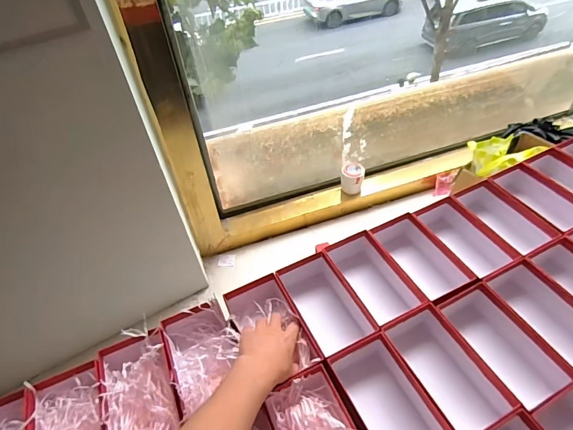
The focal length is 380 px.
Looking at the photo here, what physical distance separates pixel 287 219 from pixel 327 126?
0.615 metres

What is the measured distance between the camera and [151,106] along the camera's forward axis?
3.983 feet

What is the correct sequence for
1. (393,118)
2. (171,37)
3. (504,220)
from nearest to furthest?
(504,220) → (171,37) → (393,118)

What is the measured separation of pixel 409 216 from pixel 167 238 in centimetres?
113.8

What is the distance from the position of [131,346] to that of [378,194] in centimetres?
139.2

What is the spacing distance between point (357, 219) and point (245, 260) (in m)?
0.531

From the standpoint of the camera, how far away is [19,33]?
0.732 meters

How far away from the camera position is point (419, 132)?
6.317 ft

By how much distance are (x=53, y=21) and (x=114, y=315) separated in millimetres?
1202

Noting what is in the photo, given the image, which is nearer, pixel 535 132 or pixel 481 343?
pixel 481 343

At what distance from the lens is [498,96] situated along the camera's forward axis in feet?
6.662

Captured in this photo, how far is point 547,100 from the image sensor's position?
1.908 meters

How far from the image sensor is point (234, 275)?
156.2cm

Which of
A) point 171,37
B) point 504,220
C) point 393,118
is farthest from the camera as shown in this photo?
point 393,118

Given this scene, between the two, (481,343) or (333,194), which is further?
(333,194)

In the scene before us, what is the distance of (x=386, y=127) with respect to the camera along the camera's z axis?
1958mm

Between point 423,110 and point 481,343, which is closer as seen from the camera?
point 481,343

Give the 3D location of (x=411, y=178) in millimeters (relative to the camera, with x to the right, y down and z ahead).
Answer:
(598, -176, 1823)

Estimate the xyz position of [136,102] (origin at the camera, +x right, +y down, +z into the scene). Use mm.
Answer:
(-376, -283, 955)

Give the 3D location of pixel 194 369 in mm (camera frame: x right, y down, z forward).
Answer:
(-124, 210, 515)

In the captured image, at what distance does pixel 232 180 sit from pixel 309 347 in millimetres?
1284

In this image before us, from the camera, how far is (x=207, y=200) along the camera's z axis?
146.2 cm

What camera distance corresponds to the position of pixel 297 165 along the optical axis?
1.785m
